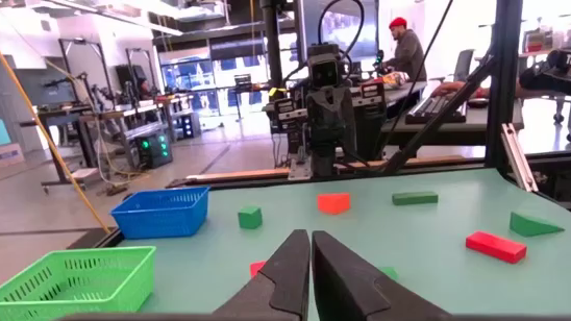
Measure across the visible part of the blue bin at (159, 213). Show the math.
Physical span ≈ 15.9 cm
Edges: (113, 216), (206, 210)
Span in pixels = √((206 − 113)² + (216 − 210)²) = 93 px
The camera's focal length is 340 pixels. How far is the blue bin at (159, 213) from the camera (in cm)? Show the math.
Distance from the camera = focal length × physical span / span in pixels = 340 × 15.9 / 93 = 58.1 cm
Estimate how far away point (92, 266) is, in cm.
44.5
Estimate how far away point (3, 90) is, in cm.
472.9
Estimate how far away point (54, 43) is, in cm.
440.7
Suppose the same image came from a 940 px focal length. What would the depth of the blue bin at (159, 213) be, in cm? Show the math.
Distance from the camera = focal length × physical span / span in pixels = 940 × 15.9 / 93 = 160.7 cm
